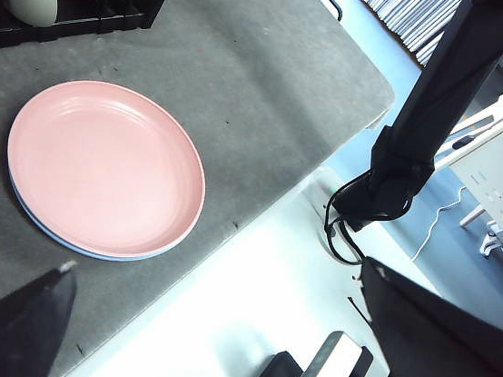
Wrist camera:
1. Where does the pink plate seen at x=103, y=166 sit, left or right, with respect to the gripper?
left
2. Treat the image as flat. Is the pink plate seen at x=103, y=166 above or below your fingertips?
above
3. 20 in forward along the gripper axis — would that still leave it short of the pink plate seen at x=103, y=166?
no
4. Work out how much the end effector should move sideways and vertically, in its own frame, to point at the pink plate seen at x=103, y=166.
4.9 in left and 3.0 in down
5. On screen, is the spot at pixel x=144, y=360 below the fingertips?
yes
